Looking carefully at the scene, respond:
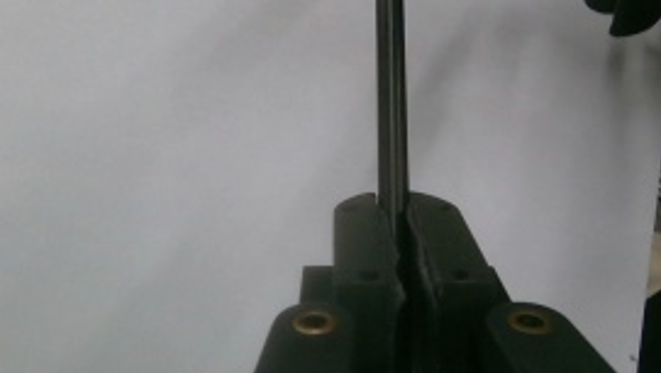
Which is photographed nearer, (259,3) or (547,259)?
(547,259)

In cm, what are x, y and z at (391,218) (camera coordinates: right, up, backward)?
(1.3, -0.7, -11.5)

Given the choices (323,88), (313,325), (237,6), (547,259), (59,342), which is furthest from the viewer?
(237,6)

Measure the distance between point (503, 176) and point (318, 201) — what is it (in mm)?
93

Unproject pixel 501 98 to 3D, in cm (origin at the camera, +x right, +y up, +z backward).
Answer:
(9.5, 4.9, -29.4)

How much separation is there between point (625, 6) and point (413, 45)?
178mm

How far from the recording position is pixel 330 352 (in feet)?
0.22

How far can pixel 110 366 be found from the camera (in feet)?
0.56

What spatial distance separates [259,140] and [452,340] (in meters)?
0.18

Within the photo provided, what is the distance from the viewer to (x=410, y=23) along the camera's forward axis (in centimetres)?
33.3

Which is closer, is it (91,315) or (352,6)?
(91,315)

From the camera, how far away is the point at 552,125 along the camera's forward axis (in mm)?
284

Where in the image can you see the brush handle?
(389,59)

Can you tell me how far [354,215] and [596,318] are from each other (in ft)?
0.49

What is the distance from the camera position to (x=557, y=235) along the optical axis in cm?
23.4

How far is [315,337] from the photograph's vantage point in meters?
0.07

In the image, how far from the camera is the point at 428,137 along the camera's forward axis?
266 millimetres

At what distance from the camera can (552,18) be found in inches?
14.18
